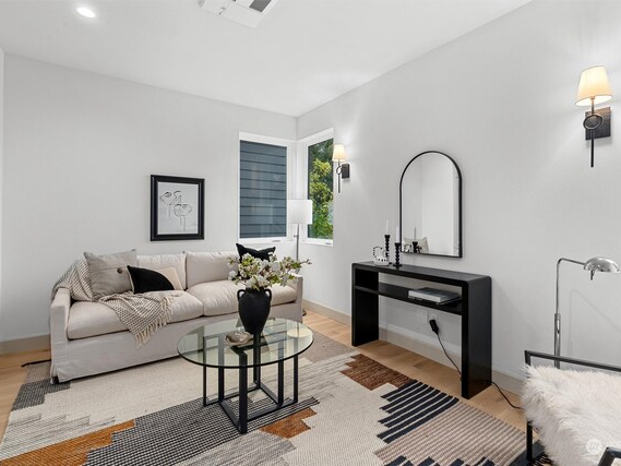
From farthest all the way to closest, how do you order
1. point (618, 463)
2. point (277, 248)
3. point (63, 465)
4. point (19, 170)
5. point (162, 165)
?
1. point (277, 248)
2. point (162, 165)
3. point (19, 170)
4. point (63, 465)
5. point (618, 463)

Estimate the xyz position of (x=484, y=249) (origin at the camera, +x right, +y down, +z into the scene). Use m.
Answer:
(1.33, 0.13, 2.60)

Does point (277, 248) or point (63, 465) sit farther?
point (277, 248)

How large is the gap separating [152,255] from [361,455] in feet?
9.69

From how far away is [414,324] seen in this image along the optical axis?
3.16m

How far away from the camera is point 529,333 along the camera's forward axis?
232cm

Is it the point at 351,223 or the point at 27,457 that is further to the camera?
the point at 351,223

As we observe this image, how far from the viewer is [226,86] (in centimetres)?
378

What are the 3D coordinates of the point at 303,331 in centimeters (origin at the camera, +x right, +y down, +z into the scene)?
(-4, 68, 239)

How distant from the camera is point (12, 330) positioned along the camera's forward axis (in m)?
3.17

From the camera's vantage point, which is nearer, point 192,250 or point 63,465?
point 63,465

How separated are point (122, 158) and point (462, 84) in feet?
11.0

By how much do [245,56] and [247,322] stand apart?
2317mm

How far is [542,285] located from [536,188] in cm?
65

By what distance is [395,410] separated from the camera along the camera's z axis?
2.16 metres

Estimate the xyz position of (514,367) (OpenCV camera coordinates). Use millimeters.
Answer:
(1449, 952, 2403)

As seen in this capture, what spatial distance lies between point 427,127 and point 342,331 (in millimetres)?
2228

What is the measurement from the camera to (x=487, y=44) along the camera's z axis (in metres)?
2.54

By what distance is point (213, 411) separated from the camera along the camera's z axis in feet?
7.04

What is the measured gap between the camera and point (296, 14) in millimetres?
2452

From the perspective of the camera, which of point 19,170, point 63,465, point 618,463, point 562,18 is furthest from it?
point 19,170

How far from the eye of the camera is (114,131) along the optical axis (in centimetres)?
360

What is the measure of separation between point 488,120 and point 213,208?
3.07 meters
